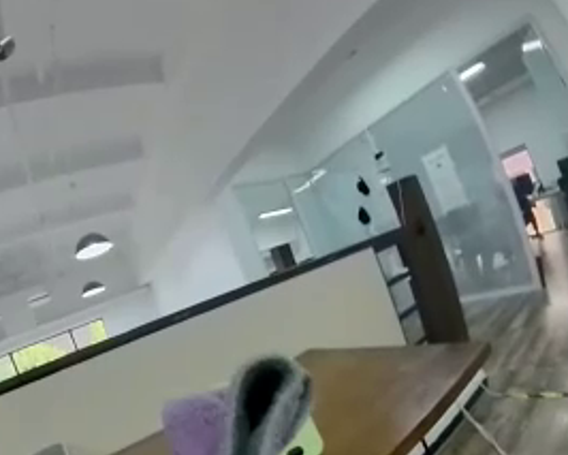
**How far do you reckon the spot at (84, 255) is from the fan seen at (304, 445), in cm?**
About 417 centimetres, straight-line.

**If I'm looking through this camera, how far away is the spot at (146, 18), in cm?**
Estimated at 285 centimetres.

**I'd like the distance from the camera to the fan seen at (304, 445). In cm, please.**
Looks like 40 centimetres.

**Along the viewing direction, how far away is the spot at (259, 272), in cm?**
About 396 centimetres from the camera.

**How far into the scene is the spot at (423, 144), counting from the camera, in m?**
The spot at (423, 144) sits about 3.73 metres away.

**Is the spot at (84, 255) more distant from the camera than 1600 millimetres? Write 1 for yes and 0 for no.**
1

